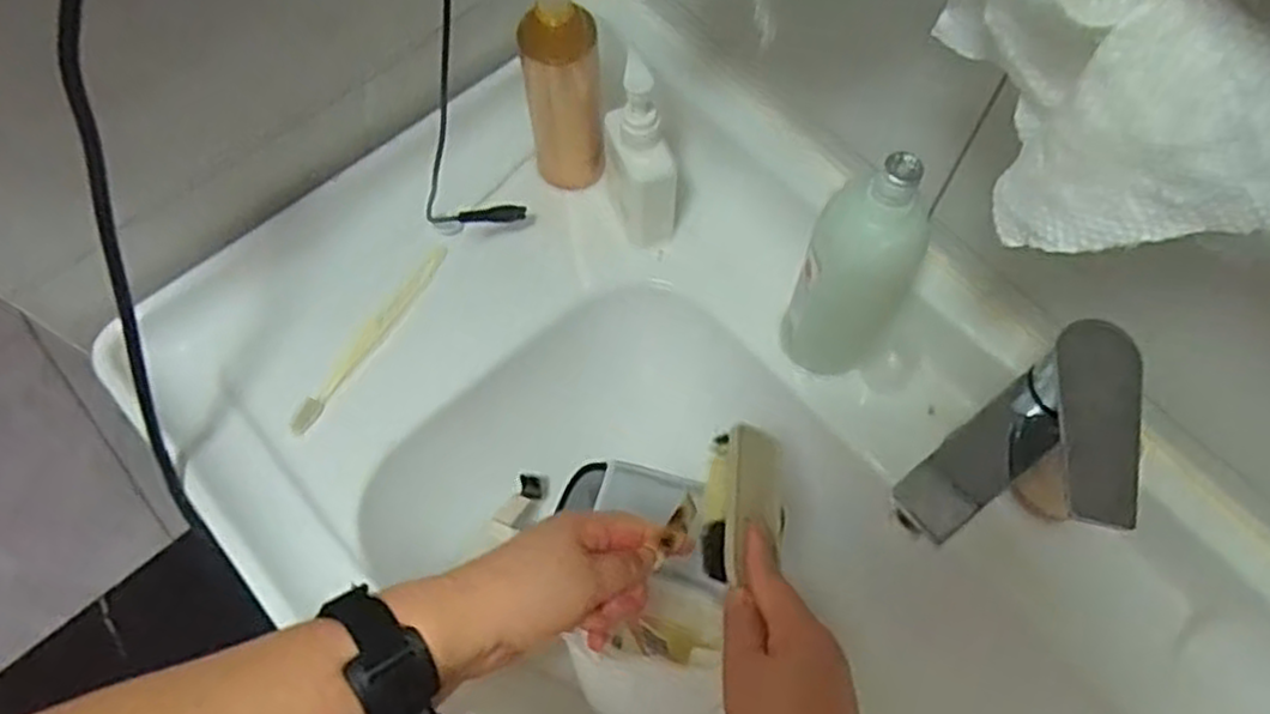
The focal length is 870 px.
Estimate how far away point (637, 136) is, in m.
0.578
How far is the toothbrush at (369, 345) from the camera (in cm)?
64.1
